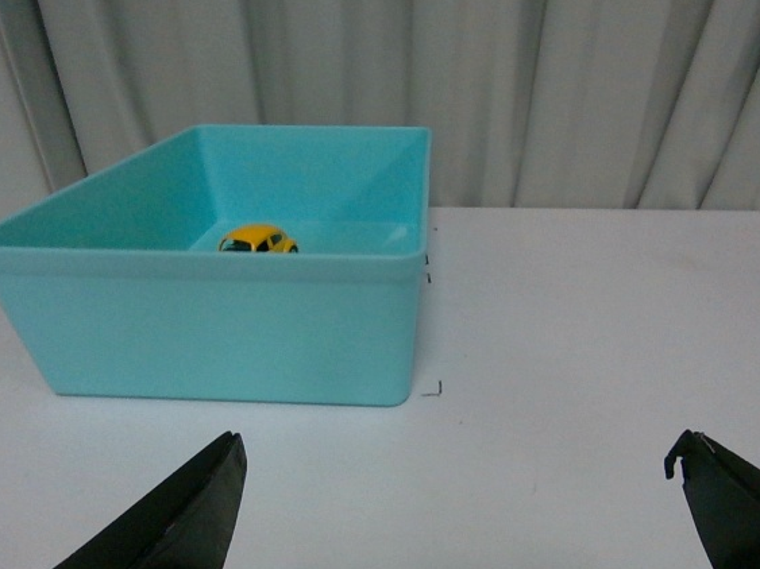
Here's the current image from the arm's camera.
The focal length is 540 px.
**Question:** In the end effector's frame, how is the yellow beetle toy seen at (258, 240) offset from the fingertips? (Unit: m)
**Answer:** left by 0.140, down by 0.110 and forward by 0.382

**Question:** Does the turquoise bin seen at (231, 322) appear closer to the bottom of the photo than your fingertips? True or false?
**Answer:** False.

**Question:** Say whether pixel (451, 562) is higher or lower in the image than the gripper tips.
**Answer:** Lower.

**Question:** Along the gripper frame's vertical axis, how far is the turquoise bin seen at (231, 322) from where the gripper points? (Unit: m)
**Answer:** down by 0.082

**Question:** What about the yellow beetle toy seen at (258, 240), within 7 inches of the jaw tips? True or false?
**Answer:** False.

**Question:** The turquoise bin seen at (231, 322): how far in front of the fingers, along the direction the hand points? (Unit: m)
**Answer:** 0.184

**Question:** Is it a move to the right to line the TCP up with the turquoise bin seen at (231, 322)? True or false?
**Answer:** False.

